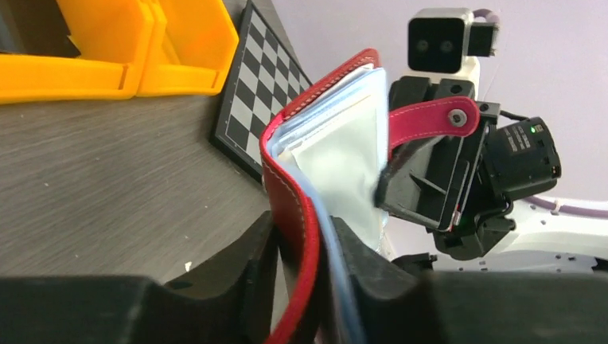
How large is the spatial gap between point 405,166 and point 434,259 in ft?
1.210

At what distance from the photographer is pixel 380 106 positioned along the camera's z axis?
6.16 inches

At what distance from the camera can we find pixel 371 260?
9.0 cm

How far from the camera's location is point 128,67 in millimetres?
267

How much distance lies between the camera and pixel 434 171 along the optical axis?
227 mm

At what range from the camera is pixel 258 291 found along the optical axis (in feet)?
0.290

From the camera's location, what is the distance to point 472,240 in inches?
12.89

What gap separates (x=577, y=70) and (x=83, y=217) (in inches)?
30.86

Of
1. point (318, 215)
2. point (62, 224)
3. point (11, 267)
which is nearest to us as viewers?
point (318, 215)

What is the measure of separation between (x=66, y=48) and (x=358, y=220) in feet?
0.891

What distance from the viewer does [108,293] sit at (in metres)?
0.033

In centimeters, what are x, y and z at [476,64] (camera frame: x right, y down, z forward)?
(12.9, -8.1, 25.6)

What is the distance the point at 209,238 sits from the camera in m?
0.348

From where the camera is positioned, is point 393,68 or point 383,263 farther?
point 393,68

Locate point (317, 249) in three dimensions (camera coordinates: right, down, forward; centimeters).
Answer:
(0.4, 2.2, 9.6)

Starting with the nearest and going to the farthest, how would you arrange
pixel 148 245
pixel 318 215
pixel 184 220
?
pixel 318 215 → pixel 148 245 → pixel 184 220

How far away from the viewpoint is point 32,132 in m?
0.238

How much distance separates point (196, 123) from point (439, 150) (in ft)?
0.881

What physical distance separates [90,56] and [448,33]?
282mm

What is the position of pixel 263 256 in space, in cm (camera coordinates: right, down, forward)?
(-1.2, 2.5, 10.0)

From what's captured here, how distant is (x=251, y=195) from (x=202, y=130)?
0.099 meters

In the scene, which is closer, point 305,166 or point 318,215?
point 318,215

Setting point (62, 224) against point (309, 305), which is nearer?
point (309, 305)
